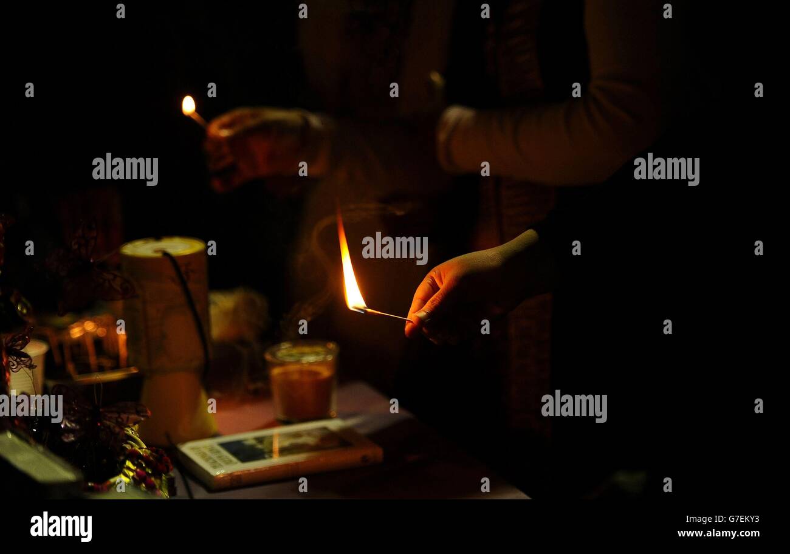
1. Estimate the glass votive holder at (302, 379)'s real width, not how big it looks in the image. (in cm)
I'd put it at 7.3cm.
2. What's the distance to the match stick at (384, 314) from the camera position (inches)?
Close to 38.9in.
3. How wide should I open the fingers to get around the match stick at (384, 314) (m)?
Around 0.003m, I'd say.
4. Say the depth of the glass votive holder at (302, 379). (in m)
Its depth is about 1.317m.
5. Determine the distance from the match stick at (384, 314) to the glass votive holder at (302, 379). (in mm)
Estimated: 351mm.
